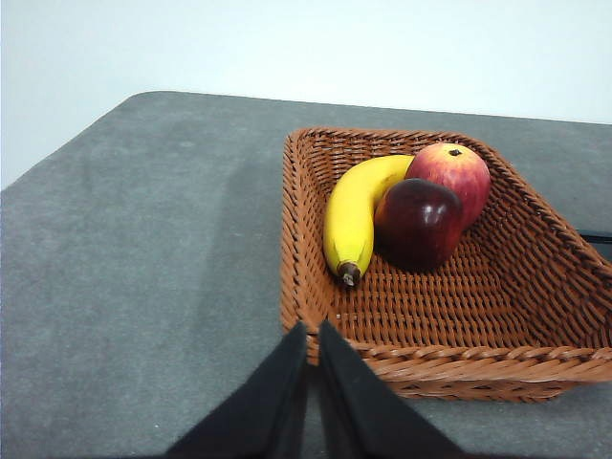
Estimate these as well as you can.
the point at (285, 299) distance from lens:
21.9 cm
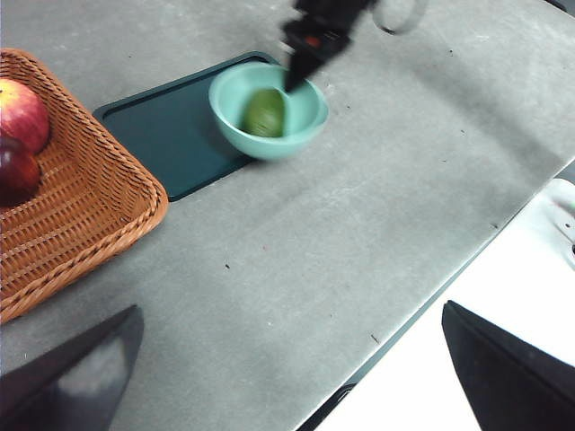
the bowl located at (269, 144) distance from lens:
45.0 cm
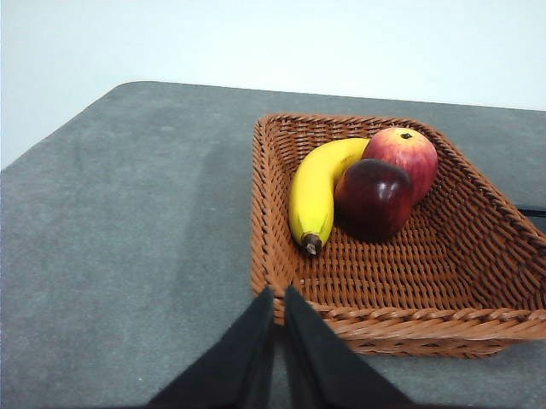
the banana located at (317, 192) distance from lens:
31.7 cm
